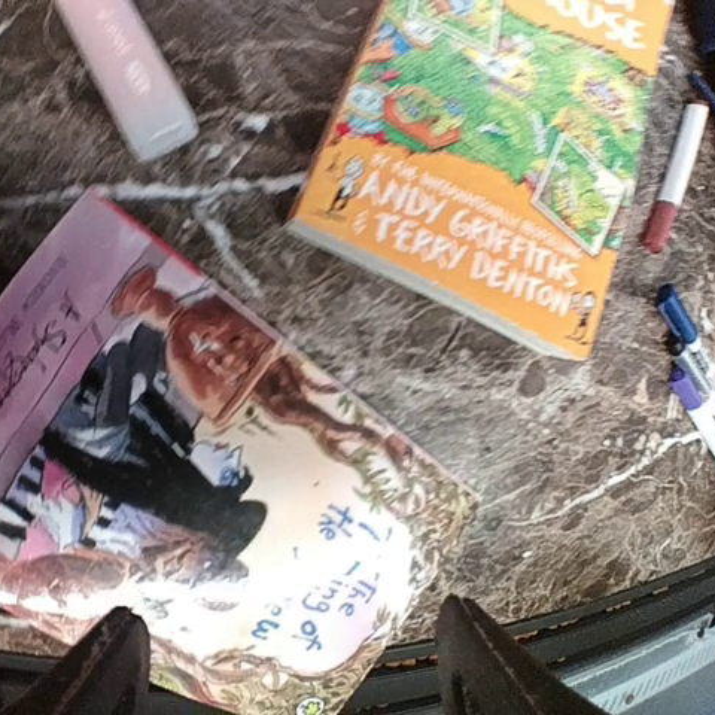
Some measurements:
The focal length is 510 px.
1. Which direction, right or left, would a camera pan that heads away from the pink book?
right
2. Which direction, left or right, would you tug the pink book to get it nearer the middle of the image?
right
